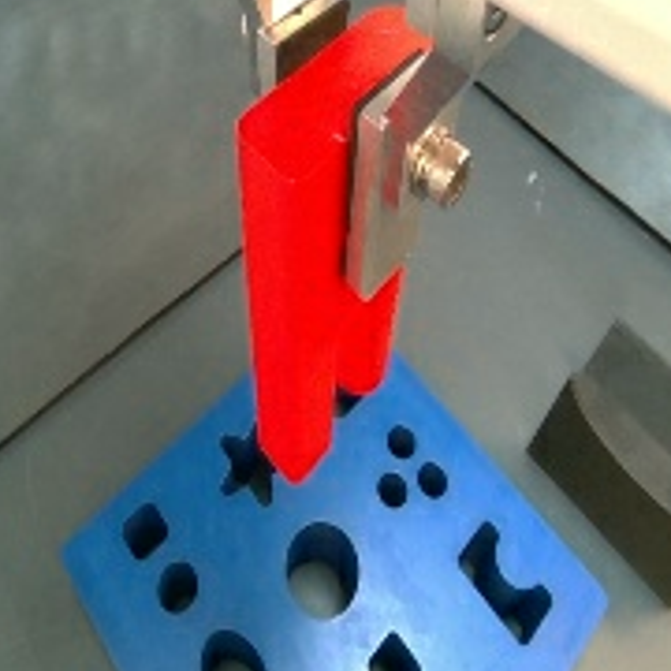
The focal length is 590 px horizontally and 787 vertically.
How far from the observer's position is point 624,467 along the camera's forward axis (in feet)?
1.252

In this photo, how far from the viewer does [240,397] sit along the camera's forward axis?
38.3 centimetres

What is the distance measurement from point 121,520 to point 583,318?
38.9 centimetres

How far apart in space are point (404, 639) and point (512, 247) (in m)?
0.307

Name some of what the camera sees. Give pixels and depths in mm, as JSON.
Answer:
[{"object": "blue block", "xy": [154, 620], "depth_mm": 315}]

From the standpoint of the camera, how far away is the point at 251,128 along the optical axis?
124 mm

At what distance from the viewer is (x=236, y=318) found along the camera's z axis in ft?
1.548

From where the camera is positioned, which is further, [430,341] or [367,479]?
[430,341]

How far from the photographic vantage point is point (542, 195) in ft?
1.875

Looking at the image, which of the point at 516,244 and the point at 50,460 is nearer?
the point at 50,460

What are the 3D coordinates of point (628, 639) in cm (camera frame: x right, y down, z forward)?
(19.0, 14.9, 38.9)

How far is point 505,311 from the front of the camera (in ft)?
1.651

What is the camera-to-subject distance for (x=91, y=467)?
1.321 ft

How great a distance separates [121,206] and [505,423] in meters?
0.317

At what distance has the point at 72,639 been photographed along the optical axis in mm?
351

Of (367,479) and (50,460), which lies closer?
(367,479)

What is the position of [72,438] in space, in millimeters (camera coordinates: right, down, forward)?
(-190, 56, 411)

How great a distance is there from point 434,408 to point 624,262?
0.852 feet
